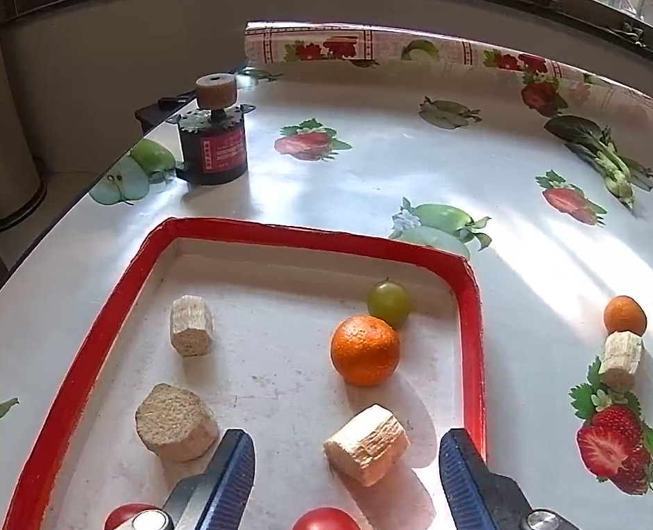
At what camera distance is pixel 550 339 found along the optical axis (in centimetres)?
25.1

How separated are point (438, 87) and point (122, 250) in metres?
0.457

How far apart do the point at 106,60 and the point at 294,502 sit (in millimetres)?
1756

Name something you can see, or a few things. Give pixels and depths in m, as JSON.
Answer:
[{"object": "red-rimmed tray", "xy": [474, 358], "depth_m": 0.211}, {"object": "green fruit", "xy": [389, 301], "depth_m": 0.240}]

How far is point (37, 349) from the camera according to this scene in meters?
0.230

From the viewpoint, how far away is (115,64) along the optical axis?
1401 millimetres

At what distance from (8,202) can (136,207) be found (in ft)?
5.676

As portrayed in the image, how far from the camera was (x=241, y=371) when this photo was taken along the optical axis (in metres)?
0.226

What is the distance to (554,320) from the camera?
264 millimetres

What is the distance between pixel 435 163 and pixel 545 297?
0.592ft

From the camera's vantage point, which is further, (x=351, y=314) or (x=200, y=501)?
(x=351, y=314)

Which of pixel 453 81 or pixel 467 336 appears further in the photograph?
pixel 453 81

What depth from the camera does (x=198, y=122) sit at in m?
0.339

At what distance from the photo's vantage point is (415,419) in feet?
0.683

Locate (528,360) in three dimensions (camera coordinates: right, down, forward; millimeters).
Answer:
(125, 56, 239)

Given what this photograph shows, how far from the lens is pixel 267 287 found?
0.890ft

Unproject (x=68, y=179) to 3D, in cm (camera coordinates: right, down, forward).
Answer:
(-123.7, -45.2, 177.9)

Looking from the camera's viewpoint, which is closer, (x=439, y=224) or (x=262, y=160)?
(x=439, y=224)
